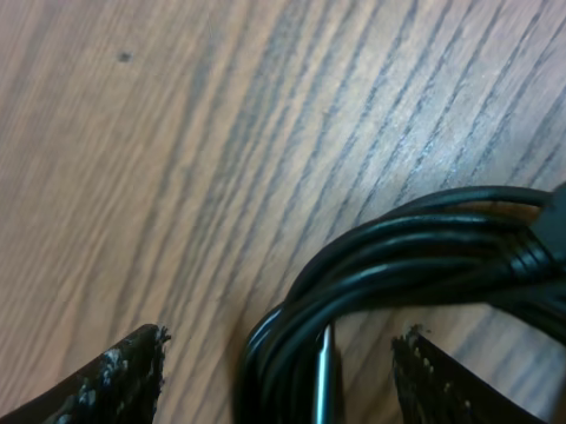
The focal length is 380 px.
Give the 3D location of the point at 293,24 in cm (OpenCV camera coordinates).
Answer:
(0.3, -6.4, 13.0)

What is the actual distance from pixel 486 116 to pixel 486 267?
0.146 feet

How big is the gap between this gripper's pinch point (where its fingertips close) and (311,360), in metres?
0.023

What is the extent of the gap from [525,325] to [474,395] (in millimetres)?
51

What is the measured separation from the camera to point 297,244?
0.126 metres

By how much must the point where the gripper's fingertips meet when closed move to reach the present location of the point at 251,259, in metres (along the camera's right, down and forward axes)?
(-0.010, -0.017, 0.037)

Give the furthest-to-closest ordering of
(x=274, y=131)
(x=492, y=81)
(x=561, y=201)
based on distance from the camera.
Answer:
(x=274, y=131), (x=492, y=81), (x=561, y=201)

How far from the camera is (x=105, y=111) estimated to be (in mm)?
161

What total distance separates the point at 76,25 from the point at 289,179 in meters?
0.126

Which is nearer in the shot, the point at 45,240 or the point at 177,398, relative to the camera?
the point at 177,398

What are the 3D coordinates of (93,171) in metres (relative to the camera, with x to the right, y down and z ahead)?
(-0.080, -0.017, 0.162)

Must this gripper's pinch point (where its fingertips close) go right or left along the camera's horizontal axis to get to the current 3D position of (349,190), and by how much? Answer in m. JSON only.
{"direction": "right", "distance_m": 0.021}

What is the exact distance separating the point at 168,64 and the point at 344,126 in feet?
0.251

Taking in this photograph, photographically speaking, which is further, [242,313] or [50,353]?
[50,353]

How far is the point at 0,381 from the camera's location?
0.180 metres

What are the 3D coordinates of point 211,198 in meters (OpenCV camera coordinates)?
(-0.026, -0.005, 0.139)

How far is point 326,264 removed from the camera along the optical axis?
0.364ft

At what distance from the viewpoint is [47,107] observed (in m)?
0.175

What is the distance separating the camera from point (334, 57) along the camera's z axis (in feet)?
0.407

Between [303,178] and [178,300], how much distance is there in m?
0.066

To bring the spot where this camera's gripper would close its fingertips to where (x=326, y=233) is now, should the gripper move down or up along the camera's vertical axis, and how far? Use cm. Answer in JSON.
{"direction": "up", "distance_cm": 2.7}

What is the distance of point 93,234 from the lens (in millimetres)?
161

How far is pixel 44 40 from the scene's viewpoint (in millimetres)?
177

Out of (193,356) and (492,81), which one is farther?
(193,356)

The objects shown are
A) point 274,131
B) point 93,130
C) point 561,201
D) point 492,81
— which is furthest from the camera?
point 93,130

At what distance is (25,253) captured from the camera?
177mm

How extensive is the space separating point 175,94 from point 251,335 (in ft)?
0.307
